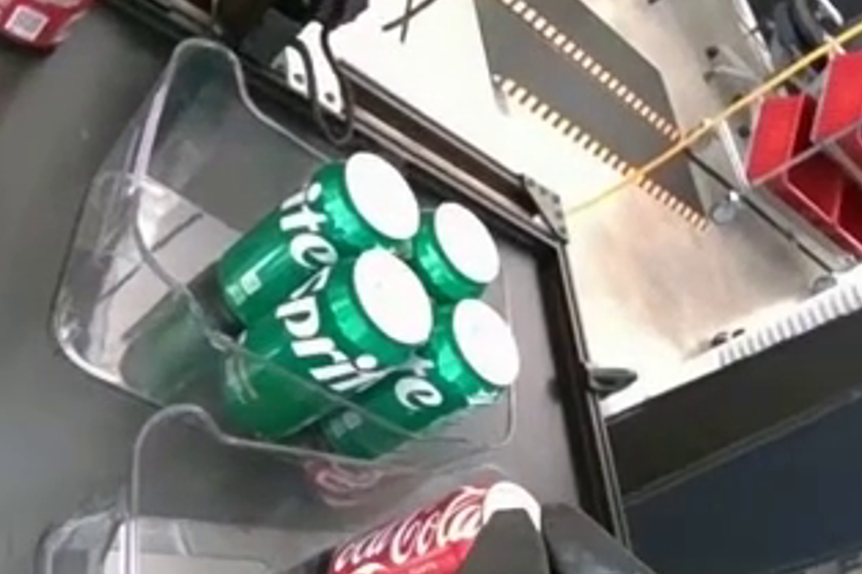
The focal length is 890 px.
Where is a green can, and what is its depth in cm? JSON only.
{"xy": [347, 328], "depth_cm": 45.1}
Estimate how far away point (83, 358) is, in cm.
46.3
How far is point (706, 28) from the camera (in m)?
4.613
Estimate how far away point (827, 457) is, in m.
1.469
